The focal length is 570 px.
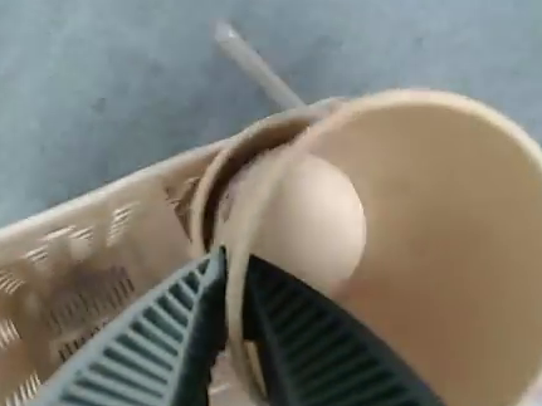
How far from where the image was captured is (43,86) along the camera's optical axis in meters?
0.276

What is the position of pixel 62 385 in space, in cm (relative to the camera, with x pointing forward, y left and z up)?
(9.0, 3.3, -2.8)

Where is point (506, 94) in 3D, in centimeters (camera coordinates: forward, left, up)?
(34.7, -14.3, 6.6)

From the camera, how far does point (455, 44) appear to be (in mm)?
340

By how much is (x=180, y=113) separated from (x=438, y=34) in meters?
0.162

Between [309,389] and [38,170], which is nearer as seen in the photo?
[309,389]

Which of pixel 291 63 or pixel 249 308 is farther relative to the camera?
pixel 291 63

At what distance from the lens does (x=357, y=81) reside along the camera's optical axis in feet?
1.051

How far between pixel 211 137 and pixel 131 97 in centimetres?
4.5

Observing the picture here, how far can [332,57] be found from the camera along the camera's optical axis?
0.318 meters

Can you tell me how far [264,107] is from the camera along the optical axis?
305mm

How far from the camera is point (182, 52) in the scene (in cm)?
29.5

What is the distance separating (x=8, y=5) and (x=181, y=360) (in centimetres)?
24.3

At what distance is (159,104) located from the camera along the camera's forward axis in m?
0.290

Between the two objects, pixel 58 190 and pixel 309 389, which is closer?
pixel 309 389

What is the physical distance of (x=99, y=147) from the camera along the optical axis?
281 millimetres

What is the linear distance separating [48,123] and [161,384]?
0.215 meters
